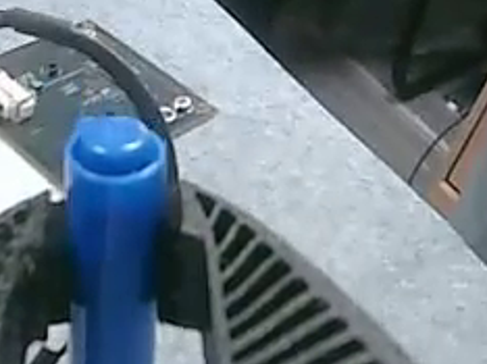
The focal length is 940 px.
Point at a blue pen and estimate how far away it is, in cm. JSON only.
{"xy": [113, 152], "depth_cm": 12.1}
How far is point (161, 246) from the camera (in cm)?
12.8
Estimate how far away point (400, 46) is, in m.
1.692
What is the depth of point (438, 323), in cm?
52.4
